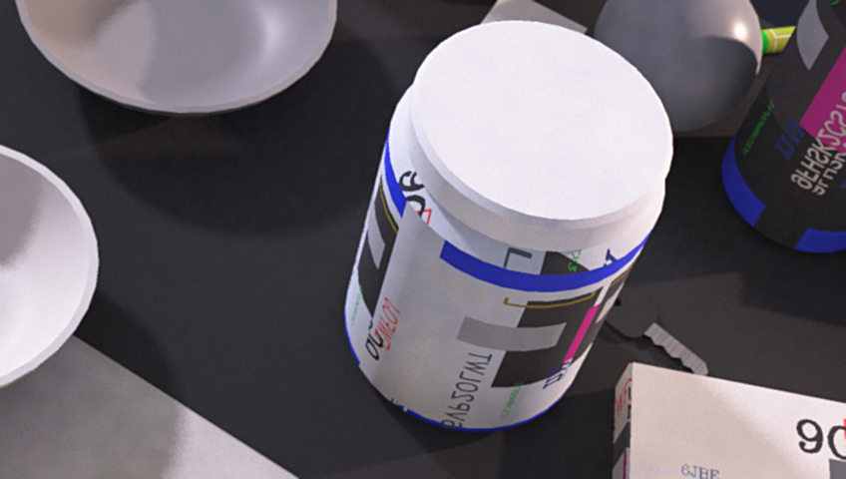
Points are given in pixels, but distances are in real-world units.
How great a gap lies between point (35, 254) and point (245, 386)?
86 millimetres

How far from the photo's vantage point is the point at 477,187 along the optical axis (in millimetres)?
417

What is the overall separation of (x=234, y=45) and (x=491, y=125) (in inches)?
7.46

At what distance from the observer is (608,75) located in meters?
0.452

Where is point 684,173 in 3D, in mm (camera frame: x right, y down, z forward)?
(106, -27, 600)

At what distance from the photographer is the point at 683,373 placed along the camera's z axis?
52.1 cm

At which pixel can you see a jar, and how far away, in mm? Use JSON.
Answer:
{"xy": [504, 223], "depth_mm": 417}

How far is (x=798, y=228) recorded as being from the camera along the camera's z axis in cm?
56.9

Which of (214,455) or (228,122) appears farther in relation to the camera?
(228,122)

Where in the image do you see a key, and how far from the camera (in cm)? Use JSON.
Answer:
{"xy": [641, 323], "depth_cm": 54.9}

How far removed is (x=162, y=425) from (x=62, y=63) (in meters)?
0.140

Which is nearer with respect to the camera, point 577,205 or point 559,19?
point 577,205

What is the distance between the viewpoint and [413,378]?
1.603ft

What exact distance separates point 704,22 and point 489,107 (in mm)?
158

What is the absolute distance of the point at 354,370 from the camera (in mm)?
518

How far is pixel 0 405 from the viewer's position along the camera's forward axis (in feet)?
1.597

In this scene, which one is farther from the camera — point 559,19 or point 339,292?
point 559,19

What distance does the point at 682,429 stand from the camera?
507 millimetres

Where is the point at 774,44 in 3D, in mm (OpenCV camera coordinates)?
(152, -84, 641)
